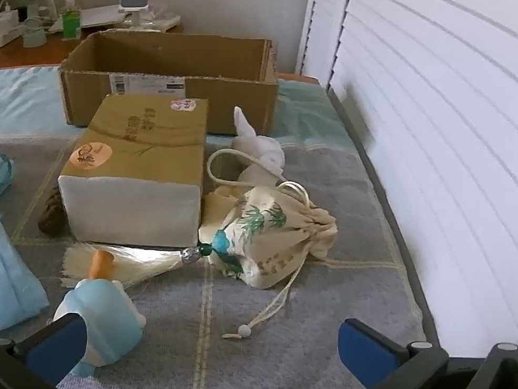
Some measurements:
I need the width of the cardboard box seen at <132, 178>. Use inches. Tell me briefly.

Maybe 3.7 in.

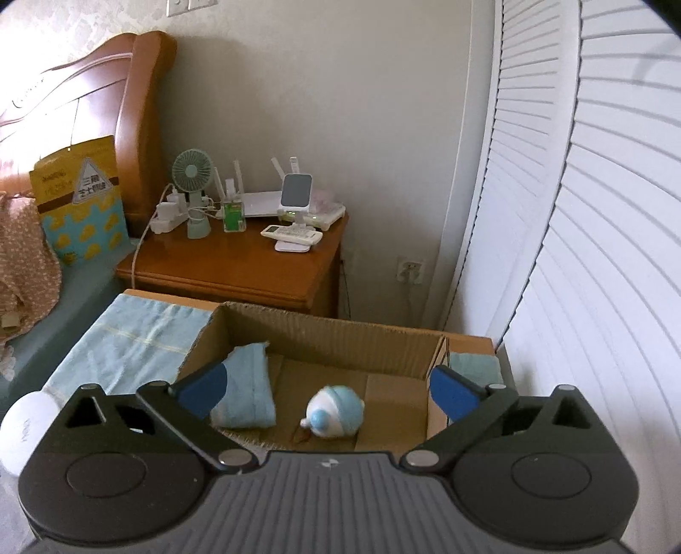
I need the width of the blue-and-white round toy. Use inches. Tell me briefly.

Maybe 1.9 in.

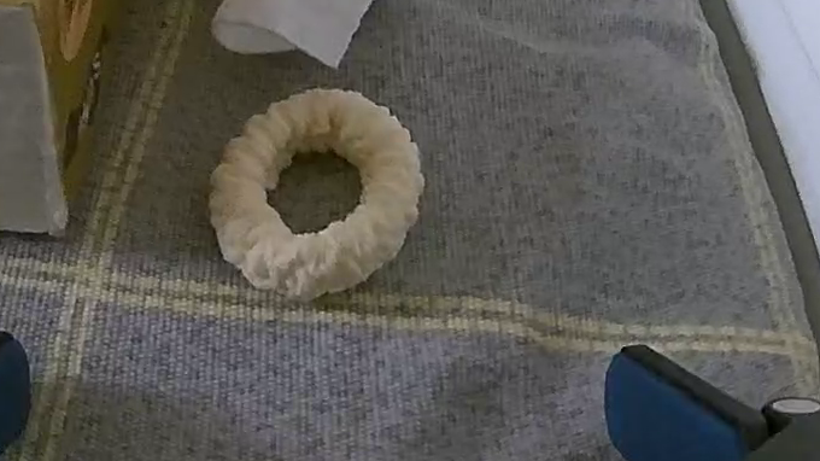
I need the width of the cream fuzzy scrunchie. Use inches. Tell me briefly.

Maybe 1.8 in.

